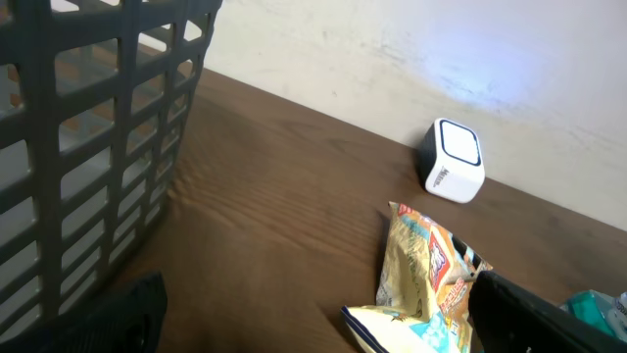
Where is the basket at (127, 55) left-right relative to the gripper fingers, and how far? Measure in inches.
Left 2.7 inches.
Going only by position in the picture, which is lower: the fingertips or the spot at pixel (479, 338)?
The spot at pixel (479, 338).
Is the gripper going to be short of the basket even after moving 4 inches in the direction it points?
No.
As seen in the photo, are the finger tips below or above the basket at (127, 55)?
Below.
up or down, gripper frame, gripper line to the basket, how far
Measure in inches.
Up 2.4 inches.
